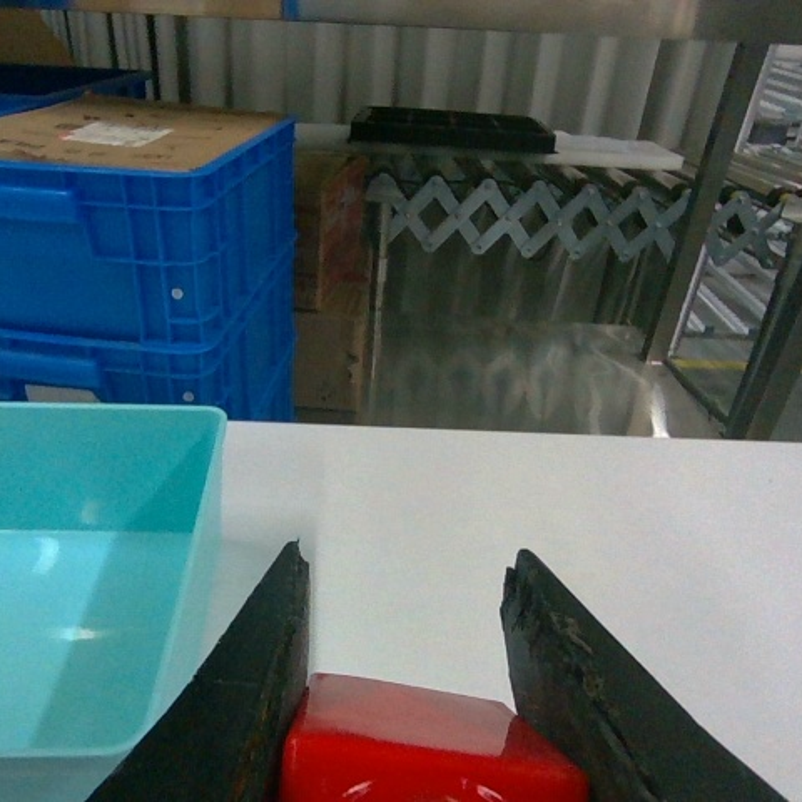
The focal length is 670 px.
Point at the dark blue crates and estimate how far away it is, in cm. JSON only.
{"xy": [86, 251], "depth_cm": 59.2}
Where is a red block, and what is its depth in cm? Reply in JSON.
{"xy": [426, 754], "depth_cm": 6.9}
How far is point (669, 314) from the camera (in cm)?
126.6
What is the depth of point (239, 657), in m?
0.073
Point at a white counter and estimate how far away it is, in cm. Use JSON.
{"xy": [602, 520], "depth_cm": 52.1}
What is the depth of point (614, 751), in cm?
6.6
